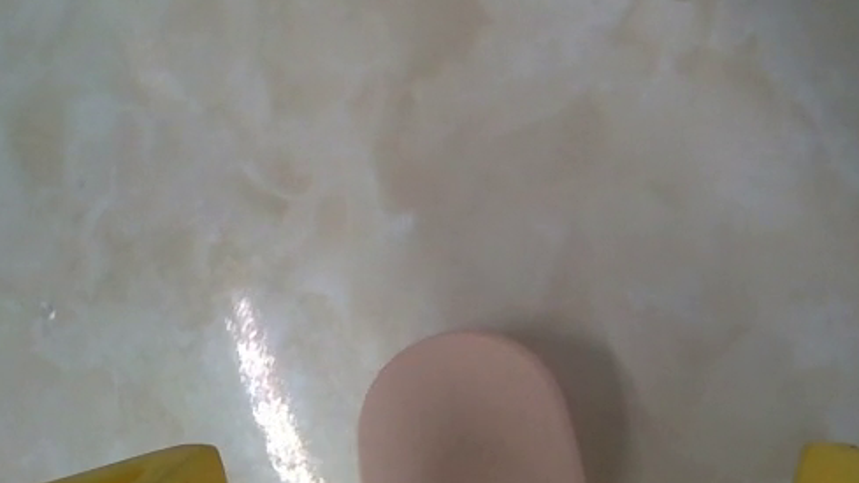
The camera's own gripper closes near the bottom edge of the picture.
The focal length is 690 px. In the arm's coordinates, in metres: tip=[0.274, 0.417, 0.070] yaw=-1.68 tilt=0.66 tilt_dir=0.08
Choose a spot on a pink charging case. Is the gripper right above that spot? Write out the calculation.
Pink charging case: pixel (475, 476)
Spot straight below the gripper: (536, 448)
Gap right in the picture ~ -0.011 m
Gap up in the picture ~ -0.005 m
Picture right, in the arm's axes = (cos(yaw), sin(yaw)) = (cos(-1.68), sin(-1.68)) = (-0.109, -0.994)
Picture up, in the arm's axes = (-sin(yaw), cos(yaw)) = (0.994, -0.109)
Move = gap right * picture right + gap up * picture up = -0.011 * (-0.109, -0.994) + (-0.005) * (0.994, -0.109) = (-0.004, 0.011) m
New position = tip + move = (0.274, 0.417) + (-0.004, 0.011) = (0.270, 0.428) m
Length of the move = sqrt((-0.004)**2 + 0.011**2) = 0.012 m
Lined up (within 0.02 m)? 0.012 < 0.02, so yes
